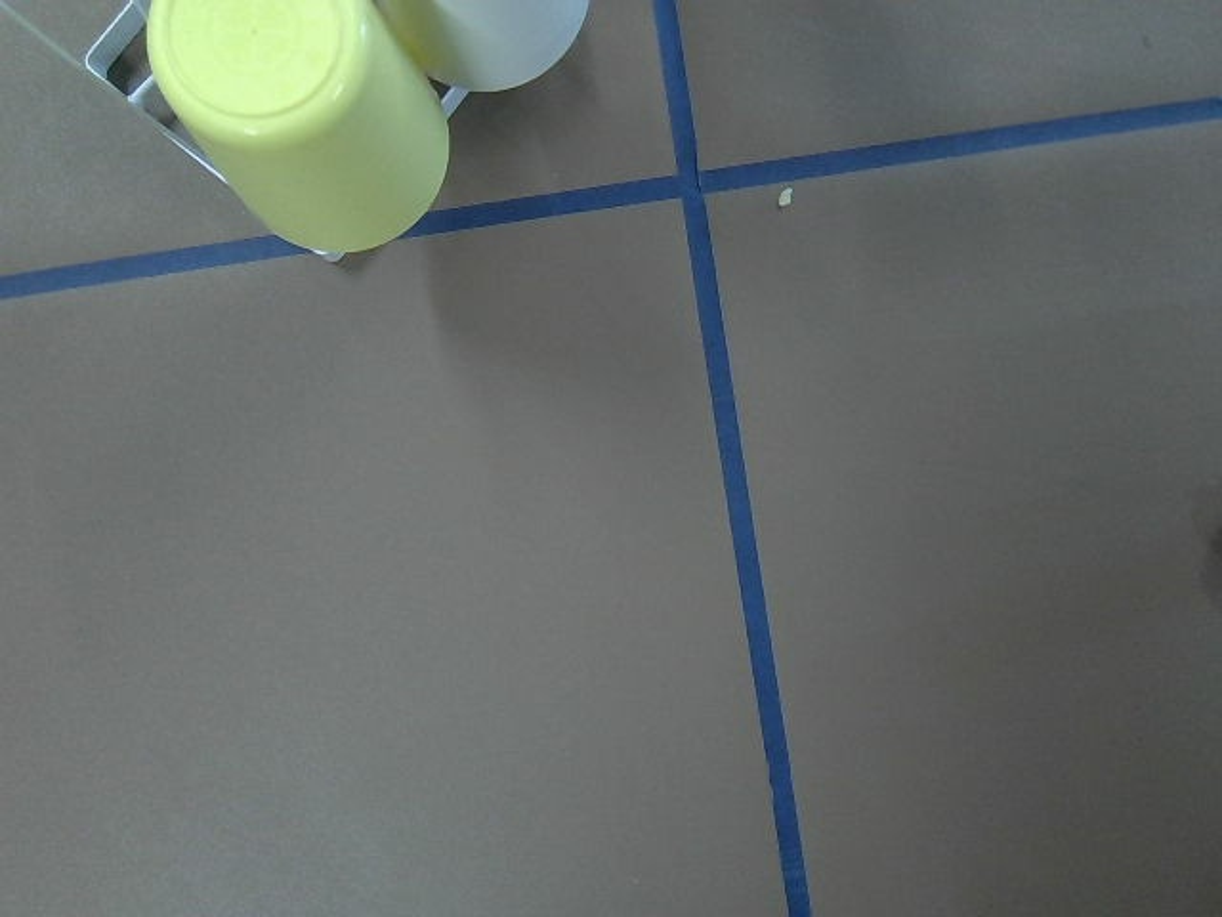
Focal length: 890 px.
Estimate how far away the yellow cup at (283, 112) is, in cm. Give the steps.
True size ≈ 6.0 cm
Edges: (214, 163), (390, 35)
Apparent size = √((390 - 214)² + (163 - 35)²) = 218 px
Depth = focal length · true size / apparent size = 890 · 6.0 / 218 = 24.5 cm
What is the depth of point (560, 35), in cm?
29.3
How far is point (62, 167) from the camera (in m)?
0.382
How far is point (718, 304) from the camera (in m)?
0.383
